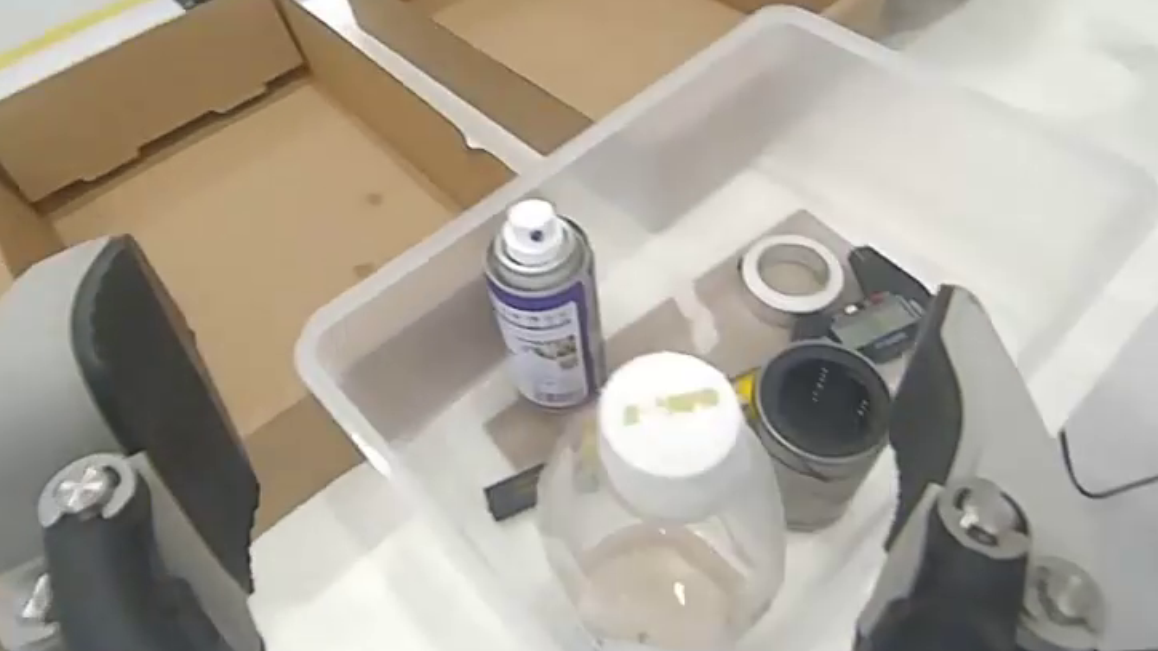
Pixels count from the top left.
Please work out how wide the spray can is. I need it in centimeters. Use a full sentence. The physical width of the spray can comes out to 4.2 cm.
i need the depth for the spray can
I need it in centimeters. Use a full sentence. The image puts the spray can at a depth of 30.1 cm.
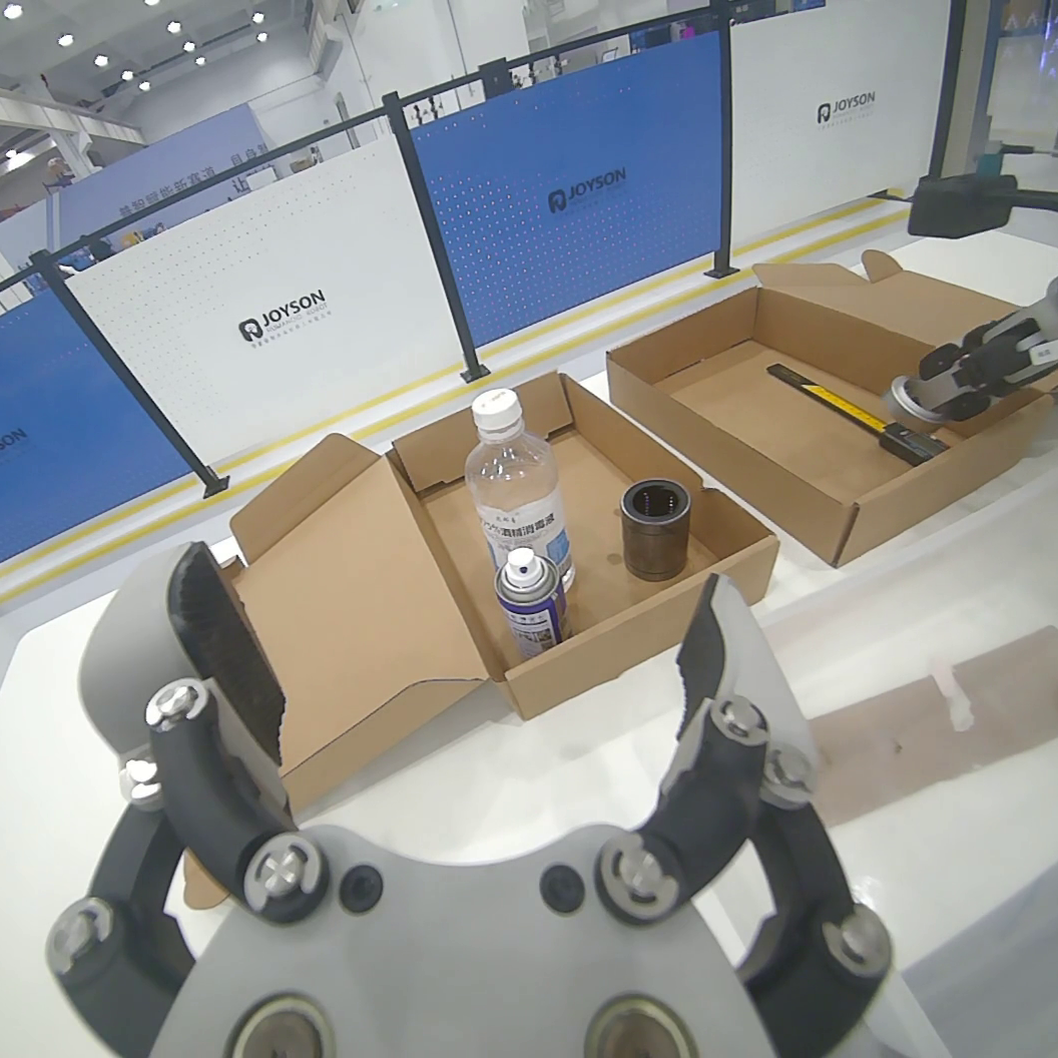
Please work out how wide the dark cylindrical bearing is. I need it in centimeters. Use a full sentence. The physical width of the dark cylindrical bearing comes out to 4.8 cm.
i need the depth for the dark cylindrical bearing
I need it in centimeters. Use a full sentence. The image puts the dark cylindrical bearing at a depth of 35.1 cm.
